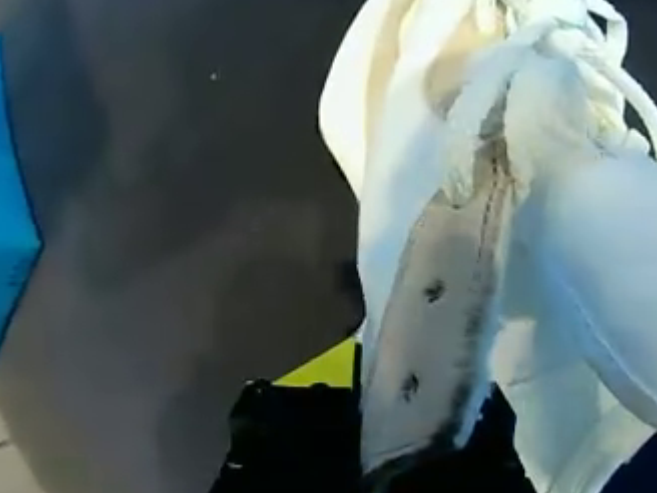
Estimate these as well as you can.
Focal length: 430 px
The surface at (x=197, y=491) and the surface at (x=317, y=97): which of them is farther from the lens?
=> The surface at (x=197, y=491).
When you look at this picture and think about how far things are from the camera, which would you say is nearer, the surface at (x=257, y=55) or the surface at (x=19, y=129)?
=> The surface at (x=257, y=55).
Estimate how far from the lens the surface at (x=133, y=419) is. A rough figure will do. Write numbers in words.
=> Thirty-one centimetres.
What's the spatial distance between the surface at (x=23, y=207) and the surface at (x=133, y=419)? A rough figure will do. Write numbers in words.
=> Twenty-three centimetres.
